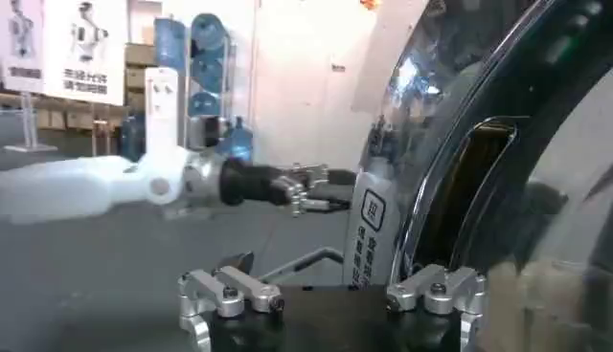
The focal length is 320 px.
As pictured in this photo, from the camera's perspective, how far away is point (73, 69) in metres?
2.142

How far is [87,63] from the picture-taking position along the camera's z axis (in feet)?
7.056

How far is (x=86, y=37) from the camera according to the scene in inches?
83.28

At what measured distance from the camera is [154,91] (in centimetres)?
216.9

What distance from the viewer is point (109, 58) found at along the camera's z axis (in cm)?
217.1

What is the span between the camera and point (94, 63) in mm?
2159

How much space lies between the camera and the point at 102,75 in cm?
218.5

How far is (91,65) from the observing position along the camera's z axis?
84.94 inches
